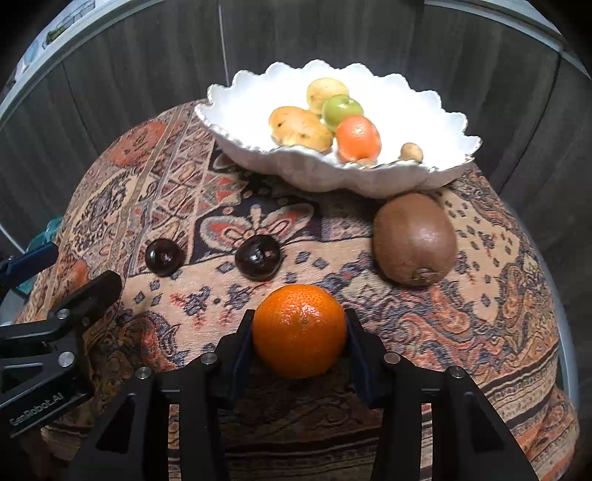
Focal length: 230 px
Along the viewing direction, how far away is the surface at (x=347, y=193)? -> 189 millimeters.
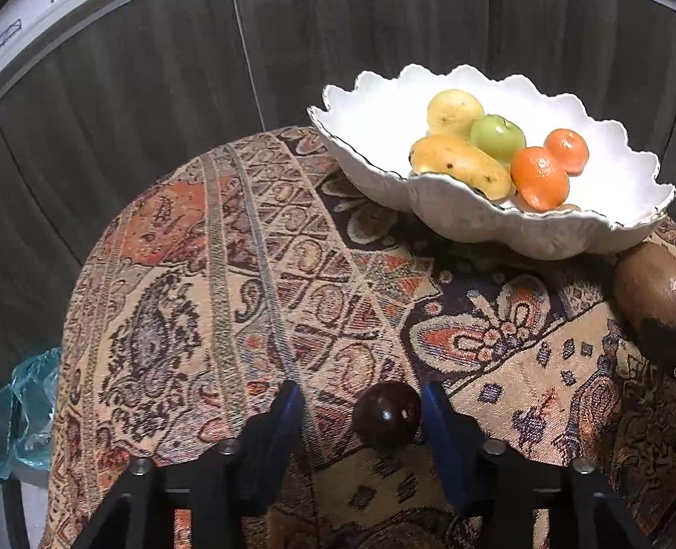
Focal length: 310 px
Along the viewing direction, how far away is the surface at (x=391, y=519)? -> 90 millimeters.
